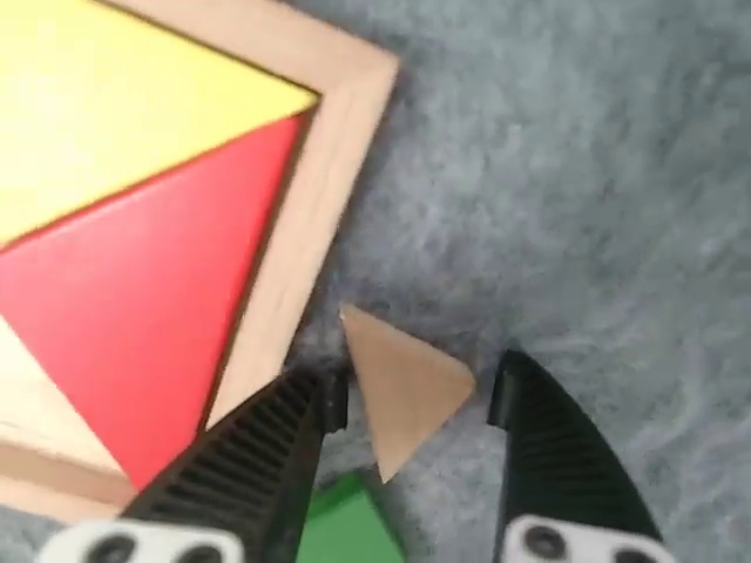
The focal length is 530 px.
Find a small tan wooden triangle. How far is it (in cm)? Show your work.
Pixel: (415, 386)
Edge pixels: (363, 393), (467, 367)
Span in pixels = √((467 − 363)² + (393 − 367)²) = 107 px
Actual span ≈ 2.3 cm
Distance = focal length × actual span ÷ span in pixels = 530 × 2.3 ÷ 107 = 11.4 cm
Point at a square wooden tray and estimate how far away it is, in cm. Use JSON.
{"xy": [279, 40], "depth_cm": 8.5}
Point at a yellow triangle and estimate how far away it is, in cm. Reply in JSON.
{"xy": [110, 99], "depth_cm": 8.8}
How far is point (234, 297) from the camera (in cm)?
10.2
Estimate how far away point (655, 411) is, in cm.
12.2
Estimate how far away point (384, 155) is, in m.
0.101
